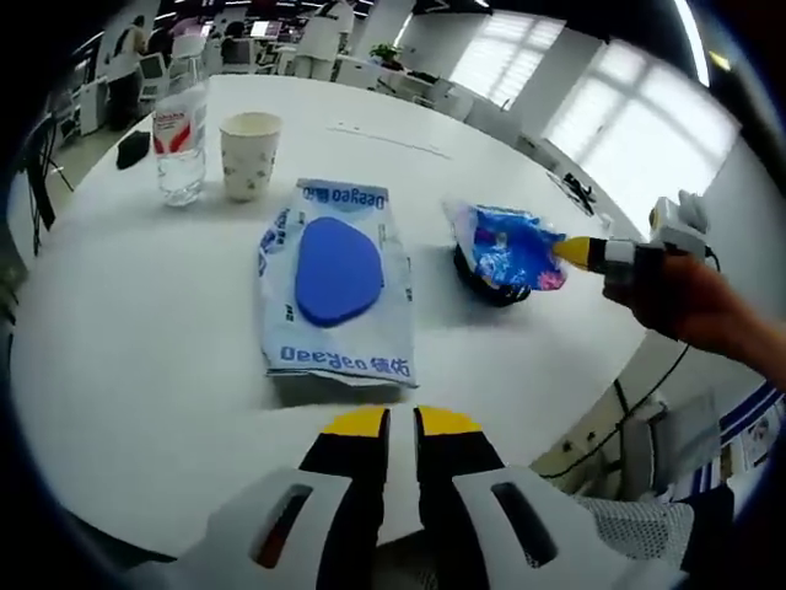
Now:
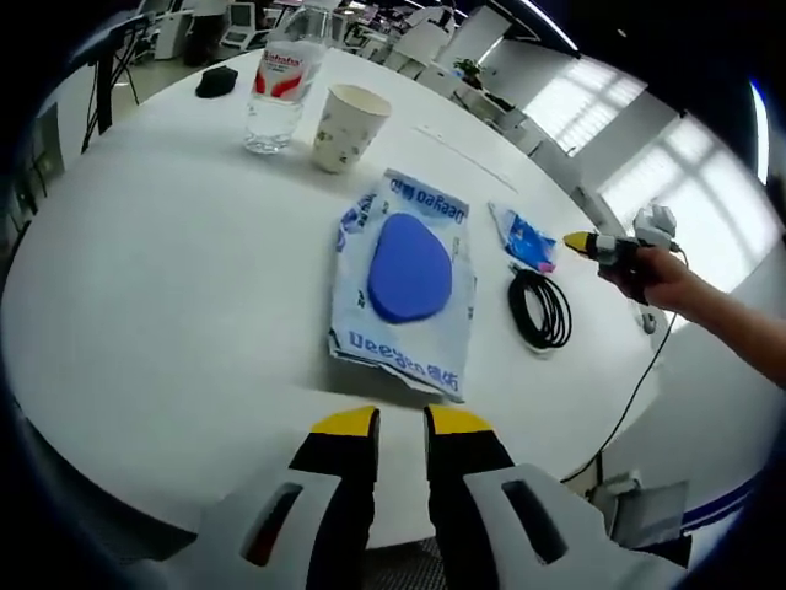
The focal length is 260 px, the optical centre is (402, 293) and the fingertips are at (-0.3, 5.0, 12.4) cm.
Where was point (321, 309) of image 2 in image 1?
[255, 333]
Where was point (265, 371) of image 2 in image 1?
[221, 405]
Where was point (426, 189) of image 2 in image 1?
[340, 187]
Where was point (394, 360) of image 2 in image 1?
[327, 363]
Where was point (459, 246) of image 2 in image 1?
[386, 231]
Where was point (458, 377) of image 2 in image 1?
[408, 362]
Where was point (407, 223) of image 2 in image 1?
[326, 226]
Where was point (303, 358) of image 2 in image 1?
[252, 383]
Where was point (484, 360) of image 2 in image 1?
[437, 337]
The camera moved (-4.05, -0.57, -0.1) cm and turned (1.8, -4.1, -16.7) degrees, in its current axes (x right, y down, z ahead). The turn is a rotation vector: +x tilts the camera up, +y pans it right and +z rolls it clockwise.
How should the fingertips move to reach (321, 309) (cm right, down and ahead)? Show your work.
Same point in image 1: (255, 333)
Lens distortion: too large to triangulate
Estimated depth: about 16.8 cm
Right of the camera: about -5.4 cm
Down from the camera: about 1.0 cm
From the fingertips = (right, down, depth) - fingertips = (-5.4, 1.0, 16.8) - (-0.3, 5.0, 12.4) = (-5.1, -4.0, 4.4) cm
Between the fingers? no
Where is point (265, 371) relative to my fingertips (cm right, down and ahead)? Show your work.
Same point in image 1: (221, 405)
Lens distortion: too large to triangulate
Estimated depth: about 13.1 cm
Right of the camera: about -7.9 cm
Down from the camera: about 4.5 cm
From the fingertips = (right, down, depth) - fingertips = (-7.9, 4.5, 13.1) - (-0.3, 5.0, 12.4) = (-7.6, -0.5, 0.7) cm
Between the fingers? no
